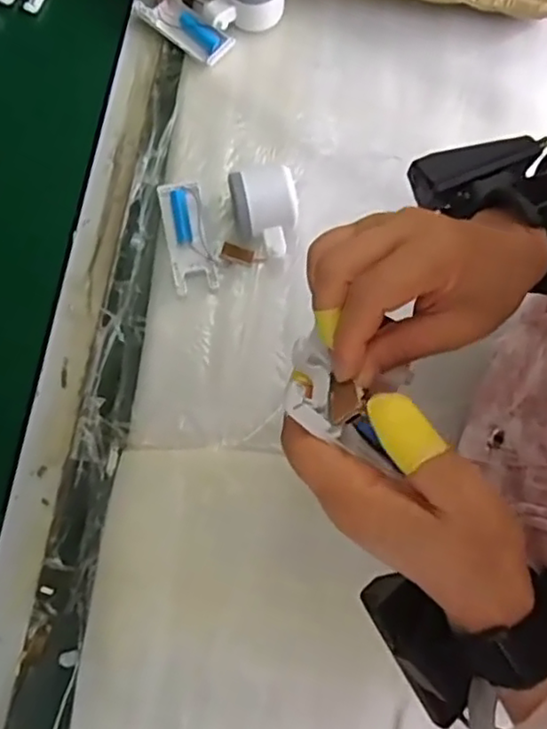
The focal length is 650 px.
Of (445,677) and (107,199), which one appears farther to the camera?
(107,199)

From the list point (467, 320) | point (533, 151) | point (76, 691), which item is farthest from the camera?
point (76, 691)

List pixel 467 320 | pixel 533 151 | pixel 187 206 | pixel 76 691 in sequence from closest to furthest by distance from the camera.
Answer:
pixel 467 320 → pixel 533 151 → pixel 76 691 → pixel 187 206

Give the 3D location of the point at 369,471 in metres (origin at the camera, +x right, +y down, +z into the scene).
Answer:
(0.042, 0.046, 0.287)

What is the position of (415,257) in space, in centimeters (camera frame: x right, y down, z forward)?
(6.3, -4.8, 28.4)

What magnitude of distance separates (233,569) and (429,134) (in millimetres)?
433

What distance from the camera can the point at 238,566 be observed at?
0.536 meters

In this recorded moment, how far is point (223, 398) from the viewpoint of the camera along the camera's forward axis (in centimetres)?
56.6

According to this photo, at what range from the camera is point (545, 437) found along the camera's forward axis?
323mm

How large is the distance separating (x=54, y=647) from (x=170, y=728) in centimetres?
11.1

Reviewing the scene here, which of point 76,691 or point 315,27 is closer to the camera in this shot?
point 76,691

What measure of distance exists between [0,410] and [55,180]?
12.11 inches

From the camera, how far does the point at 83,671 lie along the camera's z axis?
525 mm

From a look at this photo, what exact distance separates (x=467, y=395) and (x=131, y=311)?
0.298 m

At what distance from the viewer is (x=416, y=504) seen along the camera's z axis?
274 mm

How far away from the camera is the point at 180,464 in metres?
0.542

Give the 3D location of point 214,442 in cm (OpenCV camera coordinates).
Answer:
(-5.0, 6.5, 55.5)

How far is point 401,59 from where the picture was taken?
0.620 metres

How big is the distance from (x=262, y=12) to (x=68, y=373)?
391mm

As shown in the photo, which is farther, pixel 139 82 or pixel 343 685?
pixel 139 82

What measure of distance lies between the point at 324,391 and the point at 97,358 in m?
0.325

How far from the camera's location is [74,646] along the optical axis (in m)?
0.534

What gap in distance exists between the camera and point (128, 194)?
1.940 feet
